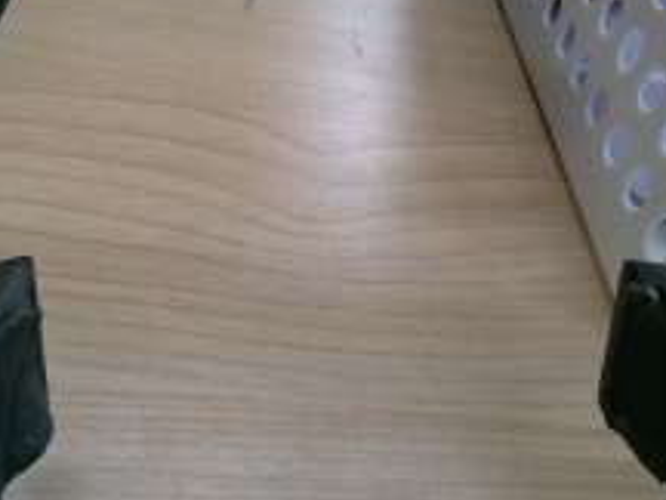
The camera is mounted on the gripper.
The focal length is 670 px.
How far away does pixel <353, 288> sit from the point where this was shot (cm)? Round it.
15 cm.

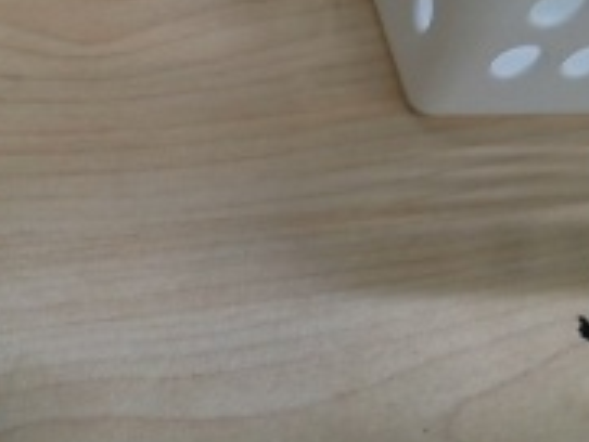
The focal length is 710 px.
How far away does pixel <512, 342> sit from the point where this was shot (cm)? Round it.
14 cm.

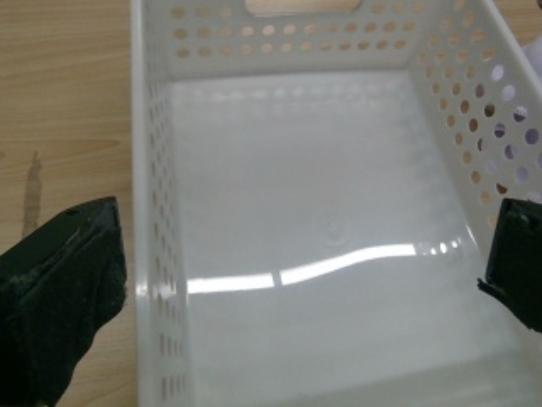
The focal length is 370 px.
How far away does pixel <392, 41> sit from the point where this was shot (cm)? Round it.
28 cm.

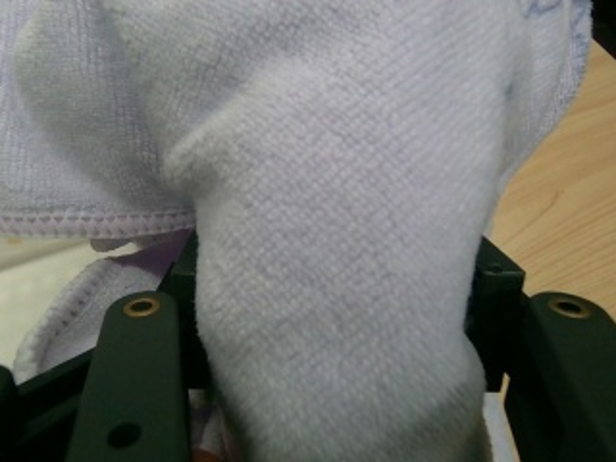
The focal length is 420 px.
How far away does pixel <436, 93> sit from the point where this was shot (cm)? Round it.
6 cm.

